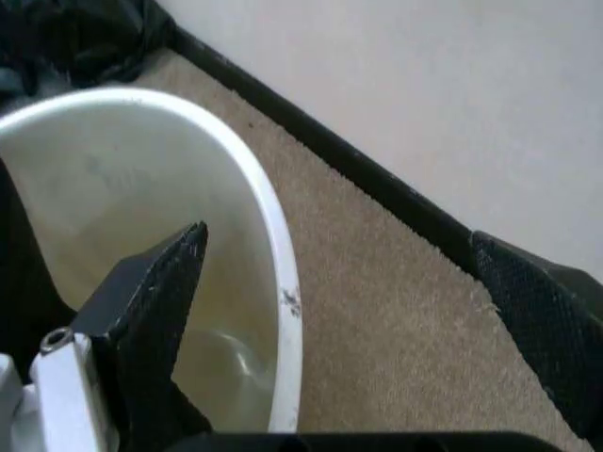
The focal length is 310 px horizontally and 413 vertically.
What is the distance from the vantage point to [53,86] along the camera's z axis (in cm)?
62.4

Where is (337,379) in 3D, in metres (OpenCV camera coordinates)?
(0.050, 0.144, 0.388)

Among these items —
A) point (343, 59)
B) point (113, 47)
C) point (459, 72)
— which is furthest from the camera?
point (113, 47)

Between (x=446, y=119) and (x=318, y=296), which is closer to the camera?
(x=446, y=119)

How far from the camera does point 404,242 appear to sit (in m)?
0.451

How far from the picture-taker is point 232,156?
6.75 inches

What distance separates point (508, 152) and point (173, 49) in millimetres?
642

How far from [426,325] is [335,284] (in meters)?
0.126

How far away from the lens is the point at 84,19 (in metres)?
0.562

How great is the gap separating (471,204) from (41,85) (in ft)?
2.611

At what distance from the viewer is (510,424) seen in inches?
13.89

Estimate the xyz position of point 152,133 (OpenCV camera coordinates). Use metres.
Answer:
(-0.091, -0.044, 0.192)

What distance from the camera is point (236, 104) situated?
0.585 meters

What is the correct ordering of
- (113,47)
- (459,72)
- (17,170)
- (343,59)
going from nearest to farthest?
(17,170), (459,72), (343,59), (113,47)

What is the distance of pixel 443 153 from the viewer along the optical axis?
1.174 feet

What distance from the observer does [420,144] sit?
374 mm

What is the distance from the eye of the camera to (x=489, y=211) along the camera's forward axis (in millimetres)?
355

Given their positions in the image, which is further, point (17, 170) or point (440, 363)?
point (440, 363)

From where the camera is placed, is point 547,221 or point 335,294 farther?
point 335,294

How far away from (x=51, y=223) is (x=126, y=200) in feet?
0.162

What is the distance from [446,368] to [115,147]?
394 millimetres

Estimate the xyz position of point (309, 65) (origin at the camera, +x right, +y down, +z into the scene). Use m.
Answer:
(0.016, -0.171, 0.432)

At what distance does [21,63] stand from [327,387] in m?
0.718
